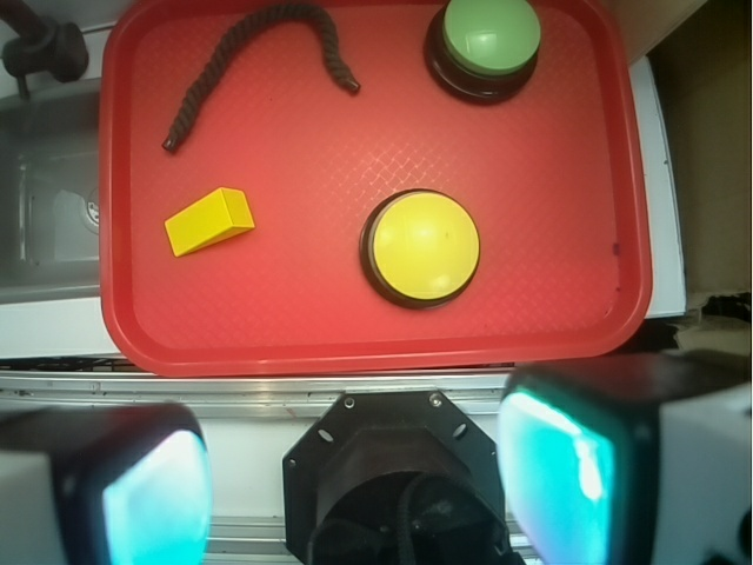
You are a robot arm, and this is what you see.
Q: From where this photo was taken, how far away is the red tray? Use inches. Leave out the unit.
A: 11.9
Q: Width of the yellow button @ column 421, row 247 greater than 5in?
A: no
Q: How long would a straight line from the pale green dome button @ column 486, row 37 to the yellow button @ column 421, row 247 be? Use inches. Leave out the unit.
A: 6.6
